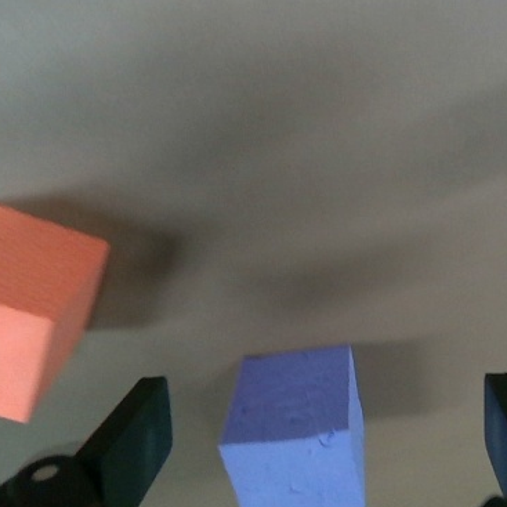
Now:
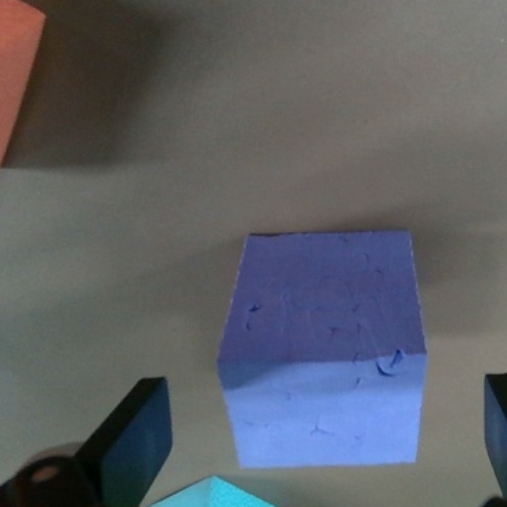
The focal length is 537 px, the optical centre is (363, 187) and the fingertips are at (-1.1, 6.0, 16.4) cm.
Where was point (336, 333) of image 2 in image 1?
[294, 422]
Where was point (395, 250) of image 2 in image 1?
[338, 360]
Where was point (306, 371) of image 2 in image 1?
[275, 449]
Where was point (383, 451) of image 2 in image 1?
[339, 503]
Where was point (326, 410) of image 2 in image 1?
[295, 476]
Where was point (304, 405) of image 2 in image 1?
[279, 473]
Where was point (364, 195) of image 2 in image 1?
[317, 325]
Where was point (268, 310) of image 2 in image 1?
[252, 409]
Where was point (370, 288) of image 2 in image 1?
[318, 388]
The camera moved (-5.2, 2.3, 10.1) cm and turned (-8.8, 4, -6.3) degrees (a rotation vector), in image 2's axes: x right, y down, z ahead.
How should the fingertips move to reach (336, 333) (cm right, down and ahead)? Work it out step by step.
Match in image 1: (294, 422)
Lens distortion: small
With the camera's turn undone = (294, 422) rotated by (8.8, -4, 6.3) degrees = (240, 321)
Parallax in x = 240 - 336 = -96 px
Pixels from centre = 240 - 363 = -123 px
Depth = (focal length × move right - pixels from centre × move ahead) / parallax = (537 × (-5.2) - (-123) × 10.1) / (-96) = (-2792.4 - (-1242.3)) / (-96) = -1550.1 / (-96) = 16.1 cm
Right of the camera = (x - centre x) × depth / focal length = (336 - 363) × 16.1 / 537 = -0.8 cm
Down from the camera = (y - centre y) × depth / focal length = (333 - 187) × 16.1 / 537 = 4.4 cm
From the fingertips = (right, down, depth) - fingertips = (-0.8, 4.4, 16.1) - (-1.1, 6.0, 16.4) = (0.3, -1.6, -0.3) cm
Would the fingertips close on that exact spot? maybe
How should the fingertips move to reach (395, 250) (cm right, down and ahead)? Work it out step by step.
Match in image 1: (338, 360)
Lens distortion: small
With the camera's turn undone = (338, 360) rotated by (8.8, -4, 6.3) degrees = (288, 268)
Parallax in x = 288 - 395 = -107 px
Pixels from centre = 288 - 363 = -75 px
Depth = (focal length × move right - pixels from centre × move ahead) / parallax = (537 × (-5.2) - (-75) × 10.1) / (-107) = (-2792.4 - (-757.5)) / (-107) = -2034.9 / (-107) = 19.0 cm
Right of the camera = (x - centre x) × depth / focal length = (395 - 363) × 19.0 / 537 = 1.1 cm
Down from the camera = (y - centre y) × depth / focal length = (250 - 187) × 19.0 / 537 = 2.2 cm
From the fingertips = (right, down, depth) - fingertips = (1.1, 2.2, 19.0) - (-1.1, 6.0, 16.4) = (2.2, -3.8, 2.6) cm
Would the fingertips close on that exact spot? no
